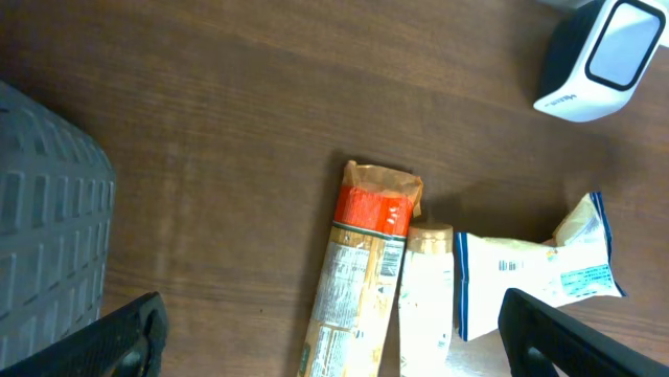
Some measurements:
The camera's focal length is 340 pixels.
Measured along the approach axis, the fingertips are short of the grey basket at (56,171) by 10.1 centimeters.
Relative to the jaws, the side-to-side position of the grey basket at (56,171) is 15.5 centimeters to the left.
